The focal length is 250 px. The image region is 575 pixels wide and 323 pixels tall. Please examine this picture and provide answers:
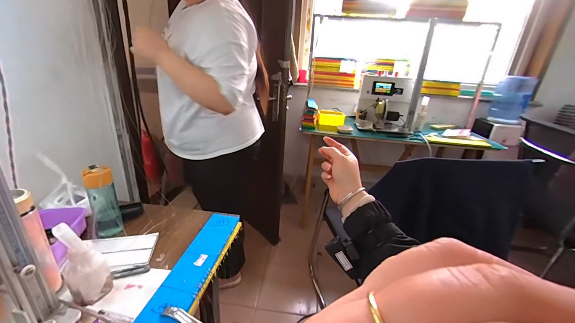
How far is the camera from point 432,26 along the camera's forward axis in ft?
4.641

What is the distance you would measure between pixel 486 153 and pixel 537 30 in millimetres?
682

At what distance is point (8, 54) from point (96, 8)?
32.2cm

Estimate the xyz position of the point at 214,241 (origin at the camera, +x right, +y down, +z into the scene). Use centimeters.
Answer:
(-18.6, 20.5, 65.0)

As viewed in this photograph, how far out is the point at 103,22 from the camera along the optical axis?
2.993 feet

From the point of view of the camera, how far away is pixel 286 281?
150.2cm

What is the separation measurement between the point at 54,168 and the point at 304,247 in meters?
1.432

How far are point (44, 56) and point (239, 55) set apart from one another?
57.8cm

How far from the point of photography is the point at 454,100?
178.9 centimetres

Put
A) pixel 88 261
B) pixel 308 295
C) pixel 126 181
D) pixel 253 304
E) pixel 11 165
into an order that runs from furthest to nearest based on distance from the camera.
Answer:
pixel 308 295 > pixel 253 304 > pixel 126 181 > pixel 11 165 > pixel 88 261

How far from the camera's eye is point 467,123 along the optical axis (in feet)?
6.014

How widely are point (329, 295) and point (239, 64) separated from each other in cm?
118.8

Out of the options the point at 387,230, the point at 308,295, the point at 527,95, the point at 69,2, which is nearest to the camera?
the point at 387,230

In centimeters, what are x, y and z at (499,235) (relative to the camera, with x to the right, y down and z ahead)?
(57.7, 20.1, 68.9)

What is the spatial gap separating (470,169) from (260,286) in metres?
1.162

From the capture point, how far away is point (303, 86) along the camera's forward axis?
6.292ft

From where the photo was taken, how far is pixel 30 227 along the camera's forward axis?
1.502ft

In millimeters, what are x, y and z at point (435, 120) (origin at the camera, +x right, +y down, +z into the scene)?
(1103, -309, 1892)

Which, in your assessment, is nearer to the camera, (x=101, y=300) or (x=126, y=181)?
(x=101, y=300)

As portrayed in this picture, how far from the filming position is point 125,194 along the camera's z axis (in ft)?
3.696

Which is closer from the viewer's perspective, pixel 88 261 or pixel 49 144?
pixel 88 261

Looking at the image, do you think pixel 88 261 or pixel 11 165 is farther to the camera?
pixel 11 165

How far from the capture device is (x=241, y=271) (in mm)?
1397
